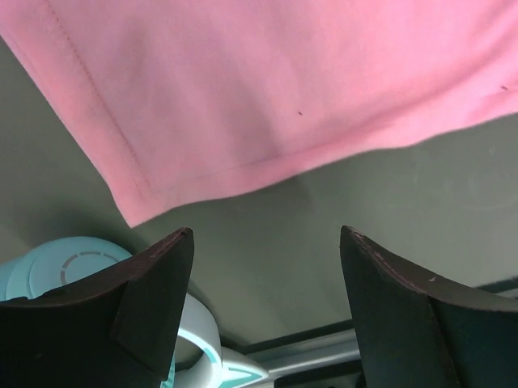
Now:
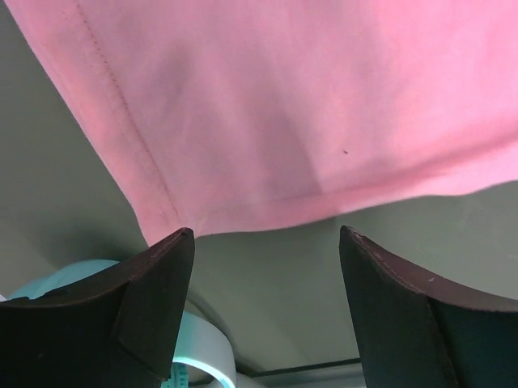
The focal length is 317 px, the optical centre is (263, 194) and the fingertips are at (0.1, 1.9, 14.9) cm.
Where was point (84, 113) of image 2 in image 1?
[52, 89]
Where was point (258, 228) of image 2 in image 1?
[228, 194]
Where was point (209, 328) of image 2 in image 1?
[194, 303]
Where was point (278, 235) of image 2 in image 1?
[248, 200]
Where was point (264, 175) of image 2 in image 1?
[228, 141]
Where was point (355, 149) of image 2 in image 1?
[309, 110]
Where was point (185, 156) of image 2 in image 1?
[152, 126]
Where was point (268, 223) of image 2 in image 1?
[237, 189]
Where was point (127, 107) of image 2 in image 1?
[93, 82]
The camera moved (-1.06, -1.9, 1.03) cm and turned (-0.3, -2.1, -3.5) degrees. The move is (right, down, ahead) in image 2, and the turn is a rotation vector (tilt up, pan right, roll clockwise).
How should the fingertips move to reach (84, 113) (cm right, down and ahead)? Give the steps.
In image 1: (52, 89)
Lens distortion: small
With the camera's turn undone = (52, 89) rotated by (0.3, 2.1, 3.5) degrees = (75, 77)
Parallax in y = 77 - 113 = -36 px
Pixels from centre = 77 - 194 = -117 px
Depth = (focal length * move down - pixels from centre * move ahead) / parallax = (317 * (-1.9) - (-117) * 1.03) / (-36) = (-602.3 - (-120.51)) / (-36) = -481.79 / (-36) = 13.4 cm
Right of the camera = (x - centre x) * depth / focal length = (84 - 263) * 13.4 / 317 = -7.6 cm
Down from the camera = (y - centre y) * depth / focal length = (113 - 194) * 13.4 / 317 = -3.4 cm
From the fingertips = (right, down, depth) - fingertips = (-7.6, -3.4, 13.4) - (0.1, 1.9, 14.9) = (-7.7, -5.3, -1.5) cm
Between the fingers? no
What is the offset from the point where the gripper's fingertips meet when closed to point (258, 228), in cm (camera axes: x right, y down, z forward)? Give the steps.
In image 1: (228, 194)
Lens distortion: small
With the camera's turn undone = (228, 194) rotated by (0.3, 2.1, 3.5) degrees = (240, 191)
Parallax in y = 191 - 228 = -37 px
Pixels from centre = 191 - 194 = -3 px
Depth = (focal length * move down - pixels from centre * move ahead) / parallax = (317 * (-1.9) - (-3) * 1.03) / (-37) = (-602.3 - (-3.09)) / (-37) = -599.21 / (-37) = 16.2 cm
Right of the camera = (x - centre x) * depth / focal length = (258 - 263) * 16.2 / 317 = -0.3 cm
Down from the camera = (y - centre y) * depth / focal length = (228 - 194) * 16.2 / 317 = 1.7 cm
From the fingertips = (right, down, depth) - fingertips = (-0.3, 1.7, 16.2) - (0.1, 1.9, 14.9) = (-0.4, -0.2, 1.3) cm
Between the fingers? maybe
